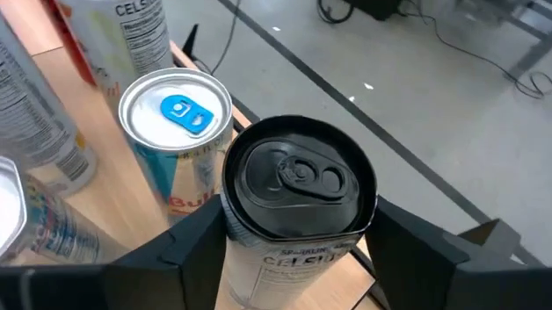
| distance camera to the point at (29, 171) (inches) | 7.8 |
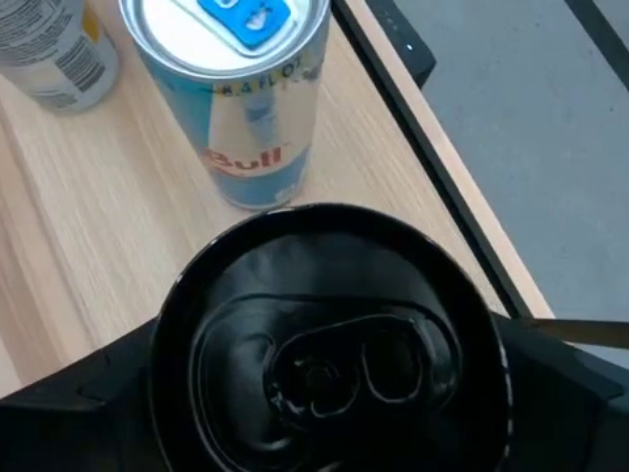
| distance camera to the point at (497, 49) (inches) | 50.3 |
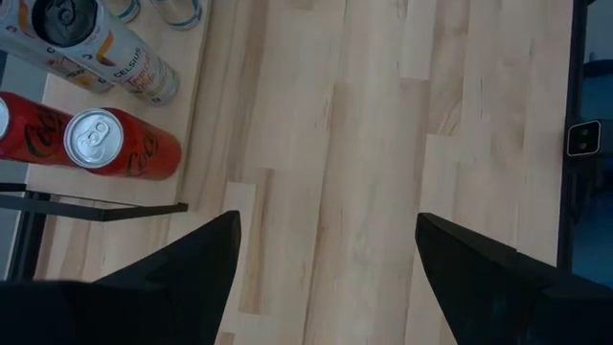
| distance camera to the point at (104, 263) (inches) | 16.9 |
